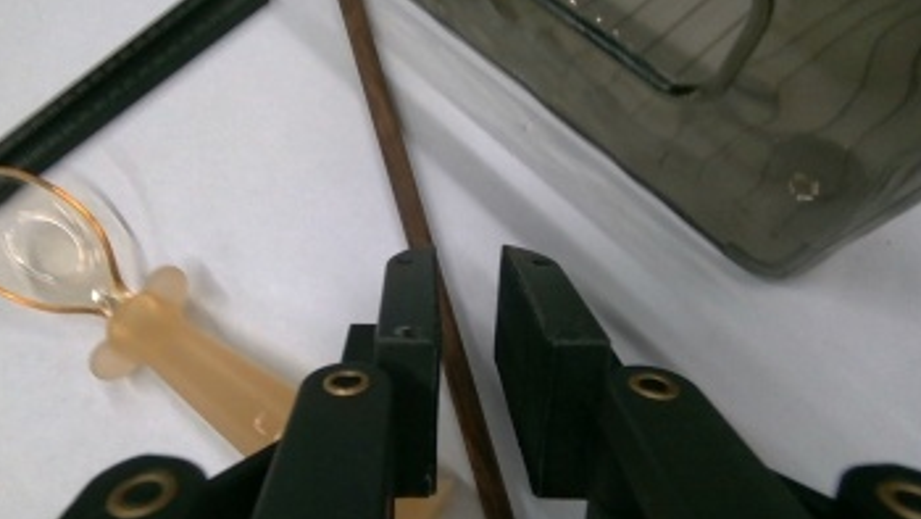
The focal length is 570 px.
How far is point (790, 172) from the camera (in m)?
0.096
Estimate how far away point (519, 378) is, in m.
0.084
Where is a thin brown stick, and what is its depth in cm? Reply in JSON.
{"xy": [380, 106], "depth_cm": 14.6}
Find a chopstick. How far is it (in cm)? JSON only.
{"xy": [219, 6], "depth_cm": 16.3}
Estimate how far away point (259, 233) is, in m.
0.137
